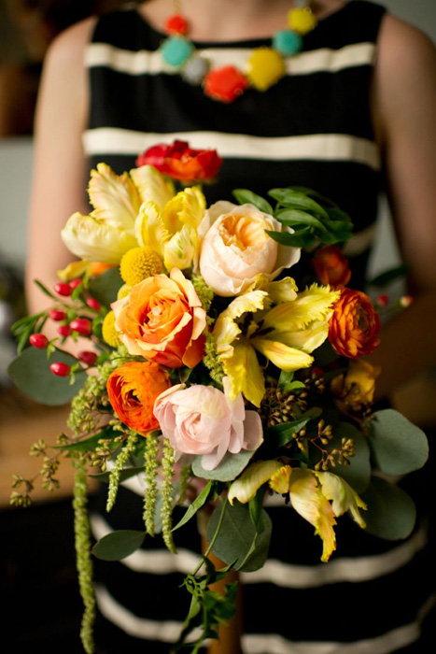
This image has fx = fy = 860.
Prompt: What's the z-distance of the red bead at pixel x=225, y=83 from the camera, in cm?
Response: 90.1

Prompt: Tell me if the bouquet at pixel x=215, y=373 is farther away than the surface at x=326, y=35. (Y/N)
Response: N.

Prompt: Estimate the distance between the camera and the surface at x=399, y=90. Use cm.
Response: 87.5

